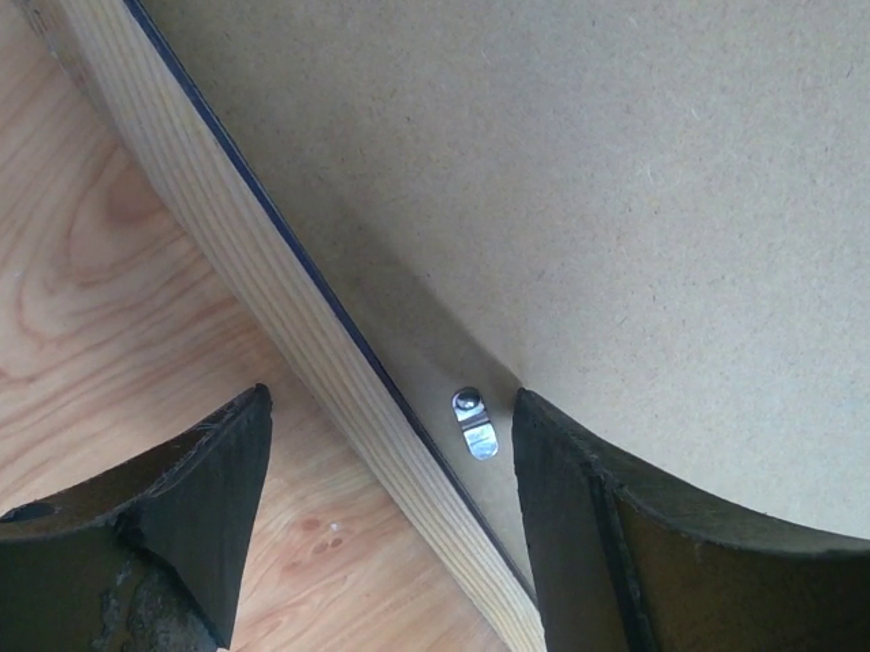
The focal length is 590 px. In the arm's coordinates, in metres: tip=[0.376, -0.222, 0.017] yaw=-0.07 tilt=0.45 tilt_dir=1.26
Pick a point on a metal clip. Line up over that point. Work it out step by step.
Metal clip: at (471, 413)
Going straight down, the gripper lands at: (387, 387)
Gap right in the image ≈ 0.024 m
Gap up in the image ≈ -0.010 m
Image right, in the arm's axes = (cos(yaw), sin(yaw)) = (cos(-0.07), sin(-0.07)) = (0.998, -0.070)
Image up, in the arm's axes = (-sin(yaw), cos(yaw)) = (0.070, 0.998)
Move = gap right · image right + gap up · image up = 0.024 · (0.998, -0.070) + (-0.010) · (0.070, 0.998) = (0.023, -0.012) m
Goal = tip + move = (0.376, -0.222) + (0.023, -0.012) = (0.399, -0.234) m
Distance to move = √(0.023² + (-0.012)²) = 0.026 m
Lined up before moving (within 0.02 m)? 0.026 ≥ 0.02, so no
